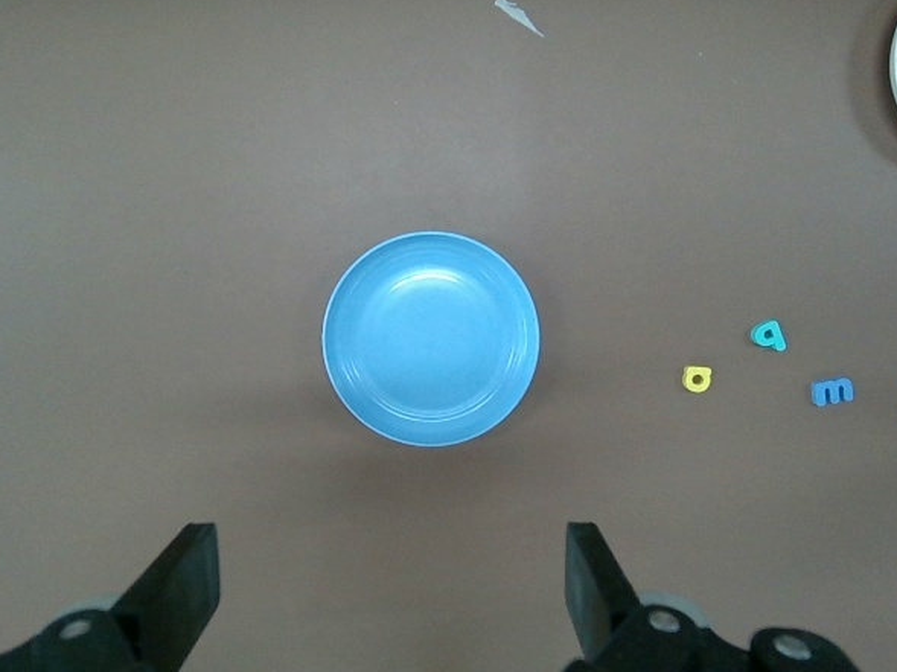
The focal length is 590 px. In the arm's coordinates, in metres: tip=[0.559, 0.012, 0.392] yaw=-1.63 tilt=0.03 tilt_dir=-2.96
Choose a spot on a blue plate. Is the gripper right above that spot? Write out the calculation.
Blue plate: pixel (431, 317)
Going straight down, the gripper lands at: (417, 329)
Error right in the image ≈ 0.014 m
Error up in the image ≈ 0.011 m
Image right, in the arm's axes = (cos(yaw), sin(yaw)) = (cos(-1.63), sin(-1.63)) = (-0.059, -0.998)
Image up, in the arm's axes = (-sin(yaw), cos(yaw)) = (0.998, -0.059)
Move = error right * image right + error up * image up = 0.014 * (-0.059, -0.998) + 0.011 * (0.998, -0.059) = (0.010, -0.015) m
Target = tip + move = (0.559, 0.012) + (0.010, -0.015) = (0.569, -0.003) m
Length of the move = sqrt(0.010^2 + (-0.015)^2) = 0.018 m
Lined up (within 0.02 m)? 0.018 < 0.02, so yes
